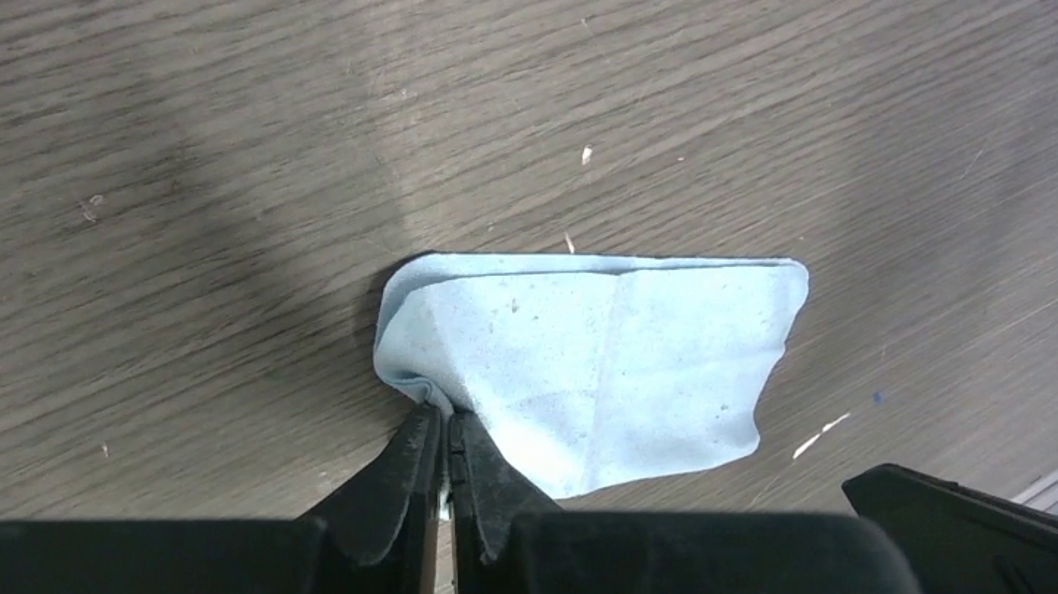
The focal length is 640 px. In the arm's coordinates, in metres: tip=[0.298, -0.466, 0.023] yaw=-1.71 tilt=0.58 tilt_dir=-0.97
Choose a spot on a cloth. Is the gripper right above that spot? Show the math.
Cloth: pixel (595, 360)
Where the gripper would land: (438, 413)
Error right in the image: about 0.043 m
Error up in the image: about 0.006 m
Image right, in the arm's axes = (cos(yaw), sin(yaw)) = (cos(-1.71), sin(-1.71)) = (-0.139, -0.990)
Image up, in the arm's axes = (-sin(yaw), cos(yaw)) = (0.990, -0.139)
Move = error right * image right + error up * image up = 0.043 * (-0.139, -0.990) + 0.006 * (0.990, -0.139) = (0.000, -0.043) m
New position = tip + move = (0.298, -0.466) + (0.000, -0.043) = (0.298, -0.509) m
Distance to move = sqrt(0.000^2 + (-0.043)^2) = 0.043 m
Lined up (within 0.02 m)? 0.043 >= 0.02, so no
